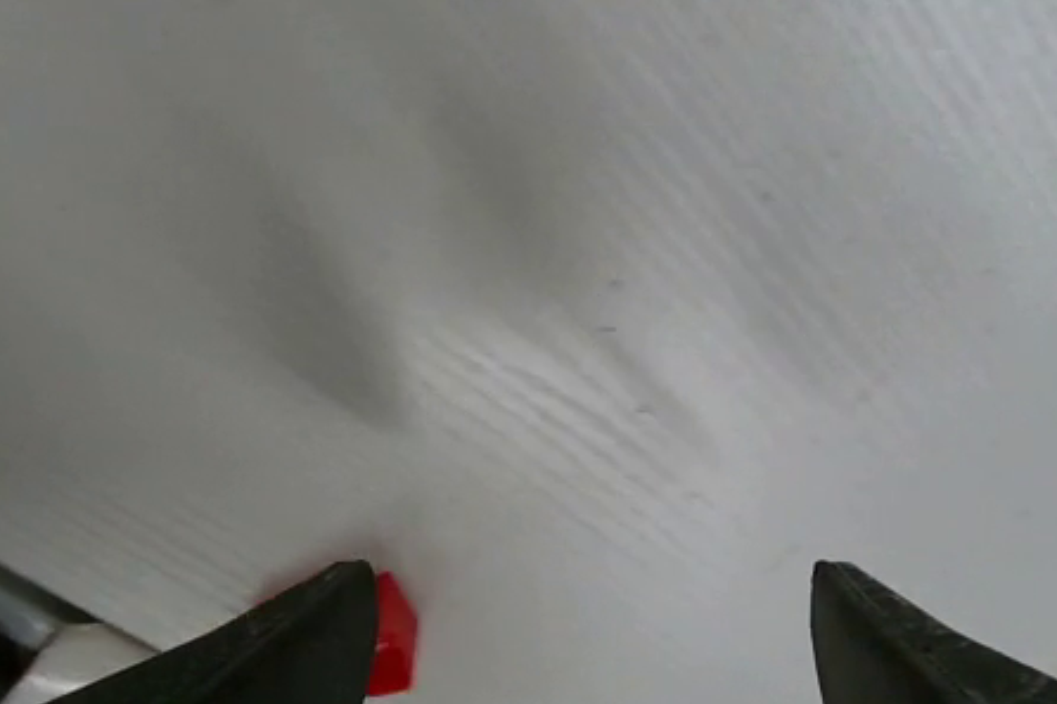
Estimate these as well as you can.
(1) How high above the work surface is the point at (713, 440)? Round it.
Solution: approximately 0 cm
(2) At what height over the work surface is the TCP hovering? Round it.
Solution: approximately 3 cm
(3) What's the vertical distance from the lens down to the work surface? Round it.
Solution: approximately 15 cm
